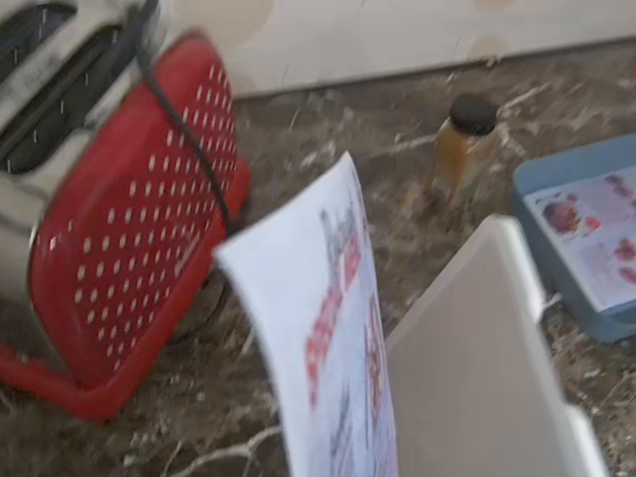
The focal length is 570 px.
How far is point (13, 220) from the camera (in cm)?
32.7
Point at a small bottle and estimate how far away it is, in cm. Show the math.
Position in the image: (472, 114)
Endpoints: (442, 189), (485, 98)
Apparent size = sqrt((485 - 442)^2 + (189 - 98)^2) = 101 px
True size ≈ 9.0 cm
Distance = focal length * true size / apparent size = 570 * 9.0 / 101 = 50.8 cm
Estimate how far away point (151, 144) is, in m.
0.378
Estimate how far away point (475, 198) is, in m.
0.603
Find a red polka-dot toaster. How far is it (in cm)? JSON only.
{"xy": [30, 181], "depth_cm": 33.4}
